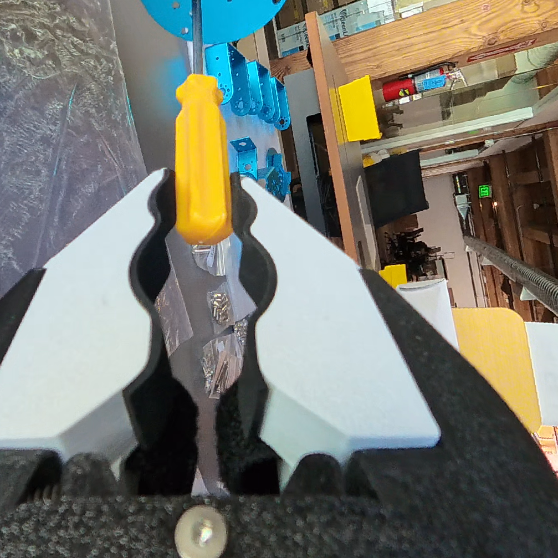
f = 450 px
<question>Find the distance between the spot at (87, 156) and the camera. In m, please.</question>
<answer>~0.253 metres</answer>
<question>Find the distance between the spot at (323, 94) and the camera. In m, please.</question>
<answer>~1.268 metres</answer>
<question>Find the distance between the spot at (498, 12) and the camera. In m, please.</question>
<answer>~2.290 metres</answer>
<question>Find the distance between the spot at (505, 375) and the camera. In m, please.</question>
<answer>~1.335 metres</answer>
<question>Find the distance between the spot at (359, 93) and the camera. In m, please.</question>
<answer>~1.474 metres</answer>
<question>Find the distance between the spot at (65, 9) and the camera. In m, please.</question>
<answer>~0.241 metres</answer>
